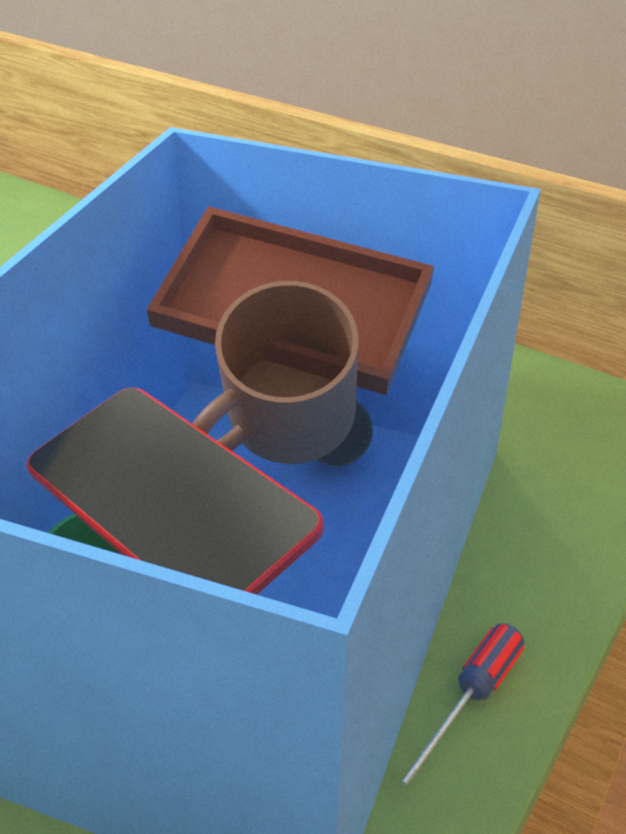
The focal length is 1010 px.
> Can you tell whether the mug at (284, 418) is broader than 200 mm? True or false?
false
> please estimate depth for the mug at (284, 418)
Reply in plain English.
Its depth is about 541 mm.
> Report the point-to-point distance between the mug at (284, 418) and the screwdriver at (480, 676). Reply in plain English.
About 193 mm.
